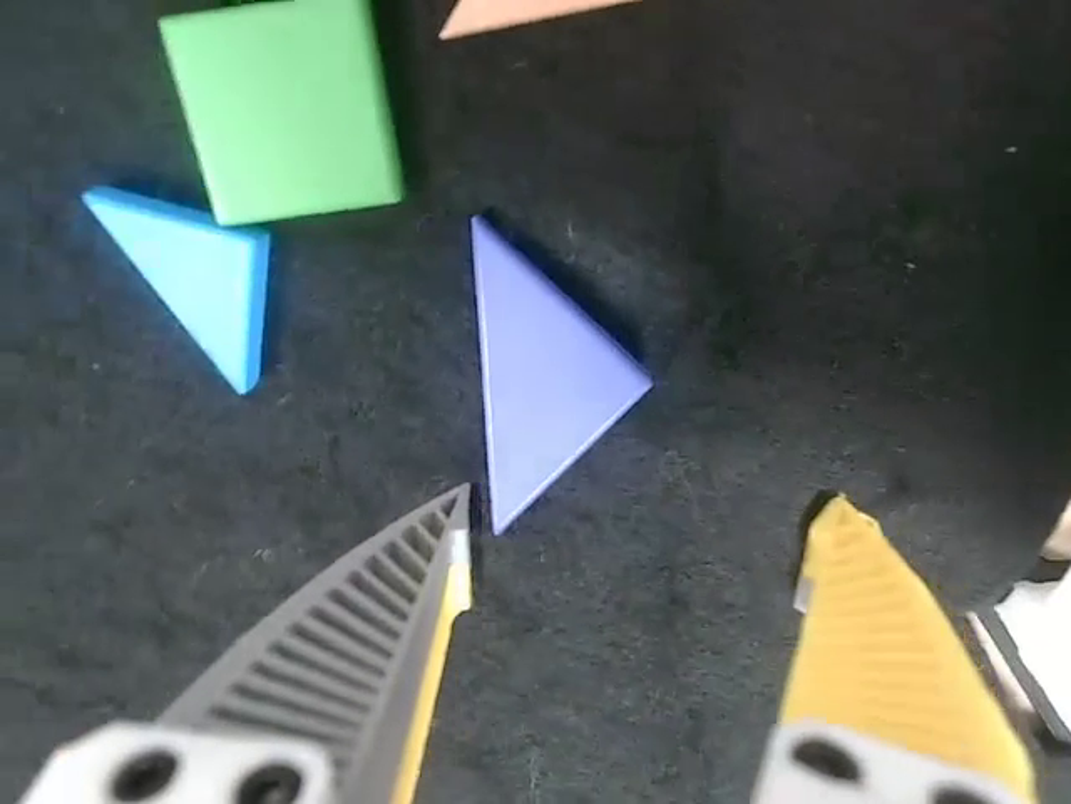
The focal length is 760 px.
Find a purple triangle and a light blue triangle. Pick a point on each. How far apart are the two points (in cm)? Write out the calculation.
Purple triangle: at (544, 369), depth ≈ 15.9 cm
Light blue triangle: at (193, 285), depth ≈ 15.4 cm
Gap in the image plane ≈ 7.3 cm
Depth gap = 15.9 - 15.4 = 0.5 cm
Distance = √(gap in the image plane² + depth gap²) = √(7.3² + 0.5²) = 7.3 cm
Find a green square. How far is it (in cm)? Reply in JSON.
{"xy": [285, 109], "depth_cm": 14.0}
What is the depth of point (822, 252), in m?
0.16
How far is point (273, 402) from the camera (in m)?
0.18
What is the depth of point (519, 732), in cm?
21.5
